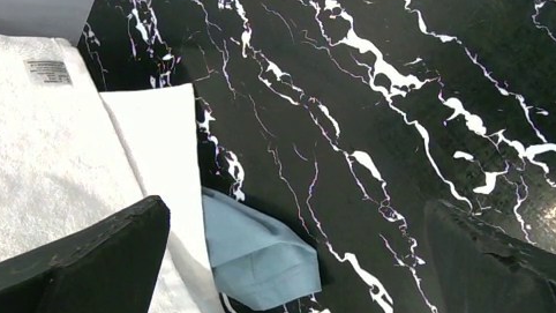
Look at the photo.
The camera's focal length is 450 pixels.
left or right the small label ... left
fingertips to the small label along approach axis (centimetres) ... 21.2
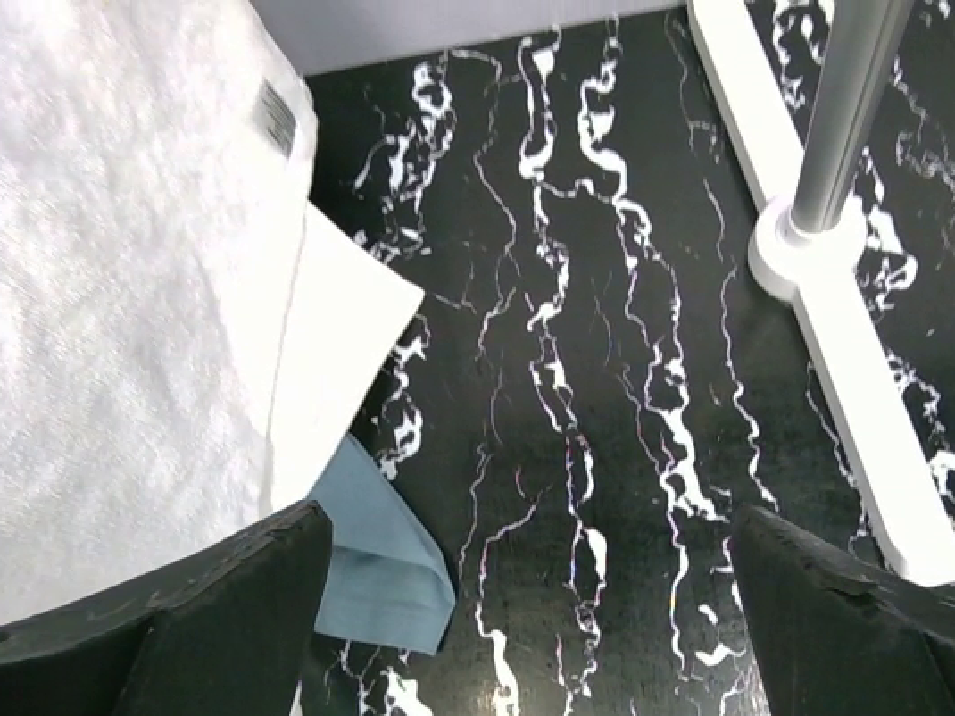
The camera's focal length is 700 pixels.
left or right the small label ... left
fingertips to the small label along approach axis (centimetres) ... 27.4
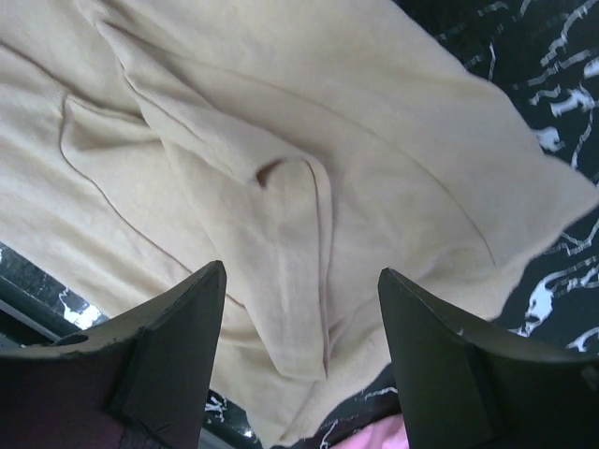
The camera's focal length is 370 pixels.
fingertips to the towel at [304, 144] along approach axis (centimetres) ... 6.3
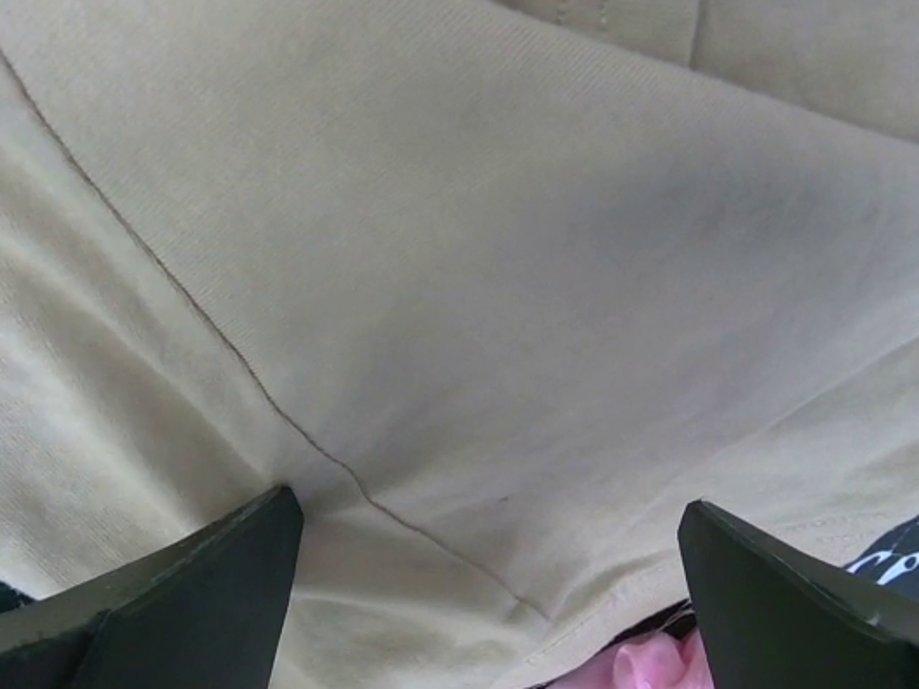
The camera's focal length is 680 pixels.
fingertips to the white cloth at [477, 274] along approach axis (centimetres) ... 2.2
